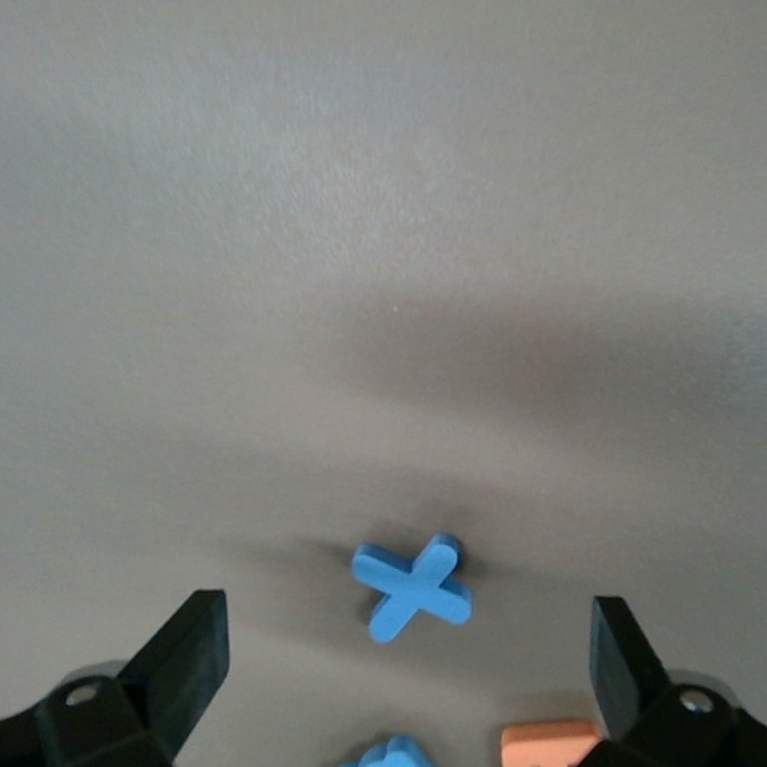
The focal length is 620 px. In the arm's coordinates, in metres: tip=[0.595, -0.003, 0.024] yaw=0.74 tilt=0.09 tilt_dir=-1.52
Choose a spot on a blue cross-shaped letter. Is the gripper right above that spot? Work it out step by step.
Blue cross-shaped letter: pixel (414, 587)
Spot straight below the gripper: (418, 588)
Offset right in the picture ≈ -0.001 m
Offset up in the picture ≈ 0.000 m
Picture right, in the arm's axes = (cos(yaw), sin(yaw)) = (cos(0.74), sin(0.74)) = (0.738, 0.674)
Picture up, in the arm's axes = (-sin(yaw), cos(yaw)) = (-0.674, 0.738)
Move = offset right × picture right + offset up × picture up = -0.001 × (0.738, 0.674) + 0.000 × (-0.674, 0.738) = (-0.001, -0.001) m
New position = tip + move = (0.595, -0.003) + (-0.001, -0.001) = (0.594, -0.004) m
Distance to move = √((-0.001)² + (-0.001)²) = 0.001 m
Lined up (within 0.02 m)? 0.001 < 0.02, so yes
